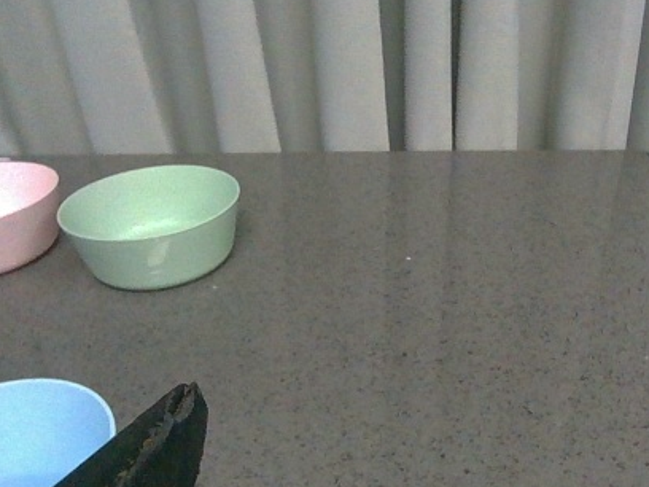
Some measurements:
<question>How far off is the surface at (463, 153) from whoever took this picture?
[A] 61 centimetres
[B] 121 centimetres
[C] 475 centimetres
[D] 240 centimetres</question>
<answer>A</answer>
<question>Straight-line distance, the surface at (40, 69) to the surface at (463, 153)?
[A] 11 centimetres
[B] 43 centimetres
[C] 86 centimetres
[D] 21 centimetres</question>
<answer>B</answer>
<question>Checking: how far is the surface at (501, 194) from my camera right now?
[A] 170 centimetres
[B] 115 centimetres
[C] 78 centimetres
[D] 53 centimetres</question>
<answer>D</answer>
